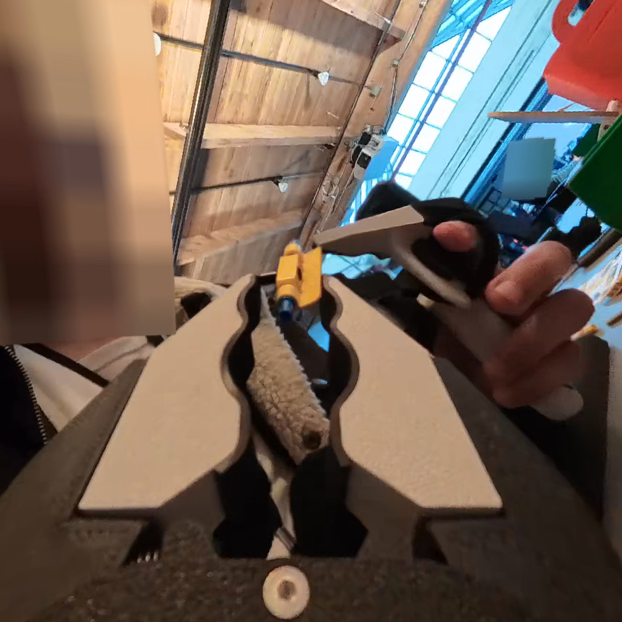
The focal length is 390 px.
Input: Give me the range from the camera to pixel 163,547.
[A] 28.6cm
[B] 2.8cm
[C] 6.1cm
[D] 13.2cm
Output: C
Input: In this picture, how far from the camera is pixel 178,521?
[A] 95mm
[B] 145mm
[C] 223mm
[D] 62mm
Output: D
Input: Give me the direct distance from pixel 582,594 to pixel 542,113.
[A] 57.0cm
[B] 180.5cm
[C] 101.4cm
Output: C
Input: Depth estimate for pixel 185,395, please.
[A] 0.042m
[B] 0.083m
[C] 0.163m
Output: B
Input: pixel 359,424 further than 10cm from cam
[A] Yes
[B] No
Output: B
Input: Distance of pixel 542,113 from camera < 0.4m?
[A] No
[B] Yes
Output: A
